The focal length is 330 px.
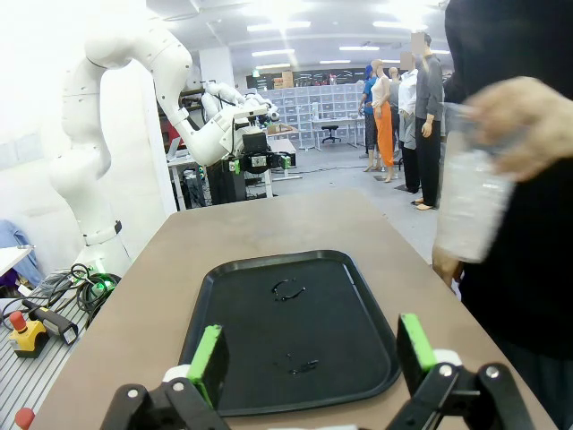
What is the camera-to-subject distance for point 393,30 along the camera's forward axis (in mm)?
4767

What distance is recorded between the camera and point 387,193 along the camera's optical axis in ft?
12.44

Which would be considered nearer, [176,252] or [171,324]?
[171,324]

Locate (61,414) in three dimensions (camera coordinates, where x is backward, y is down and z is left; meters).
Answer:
(-0.283, 0.229, 0.266)

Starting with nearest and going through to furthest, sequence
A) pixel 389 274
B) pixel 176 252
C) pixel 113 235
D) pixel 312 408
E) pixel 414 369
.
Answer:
pixel 414 369 < pixel 312 408 < pixel 389 274 < pixel 176 252 < pixel 113 235

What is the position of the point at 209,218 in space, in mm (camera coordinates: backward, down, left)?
(-894, -20, 196)

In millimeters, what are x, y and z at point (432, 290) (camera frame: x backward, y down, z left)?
(-432, 94, -220)

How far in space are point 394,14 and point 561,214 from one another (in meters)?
5.28

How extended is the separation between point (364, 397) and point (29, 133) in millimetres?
2372

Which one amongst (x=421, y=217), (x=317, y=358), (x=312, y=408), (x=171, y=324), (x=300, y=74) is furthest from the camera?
(x=300, y=74)

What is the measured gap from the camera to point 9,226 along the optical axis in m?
1.80

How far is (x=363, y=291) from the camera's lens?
45.1 cm

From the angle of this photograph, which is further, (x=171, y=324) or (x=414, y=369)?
(x=171, y=324)

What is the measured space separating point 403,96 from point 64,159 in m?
3.65

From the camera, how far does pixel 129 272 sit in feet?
2.09

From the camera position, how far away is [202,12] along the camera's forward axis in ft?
12.20

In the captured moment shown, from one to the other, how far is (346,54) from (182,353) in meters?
6.07

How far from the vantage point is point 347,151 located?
592.1cm

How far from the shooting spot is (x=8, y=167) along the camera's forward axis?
1.72 m

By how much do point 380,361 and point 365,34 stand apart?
6.07m

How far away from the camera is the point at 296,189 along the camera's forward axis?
441.0 cm

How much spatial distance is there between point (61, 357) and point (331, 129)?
5858mm

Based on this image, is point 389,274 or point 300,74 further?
point 300,74
